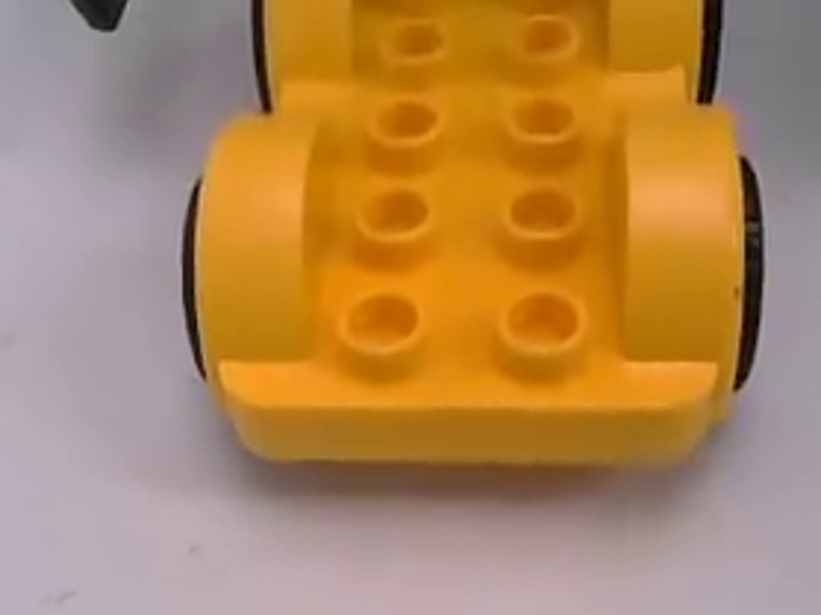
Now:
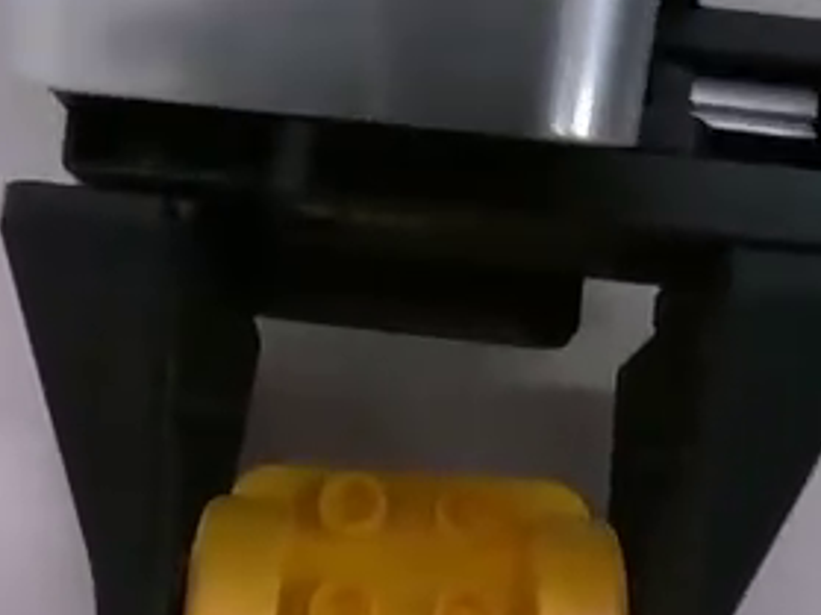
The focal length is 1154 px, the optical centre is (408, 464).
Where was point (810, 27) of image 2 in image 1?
out of view
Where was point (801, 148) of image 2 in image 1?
out of view
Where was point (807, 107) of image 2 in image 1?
out of view
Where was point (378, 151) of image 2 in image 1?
out of view
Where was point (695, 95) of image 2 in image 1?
out of view
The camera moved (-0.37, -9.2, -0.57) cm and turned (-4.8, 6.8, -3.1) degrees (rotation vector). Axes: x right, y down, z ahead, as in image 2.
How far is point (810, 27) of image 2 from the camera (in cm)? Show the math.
Match in image 1: out of view, so can't triangulate
Estimated depth: about 13.0 cm
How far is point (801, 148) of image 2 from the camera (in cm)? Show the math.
Match in image 1: out of view, so can't triangulate
Estimated depth: about 13.3 cm
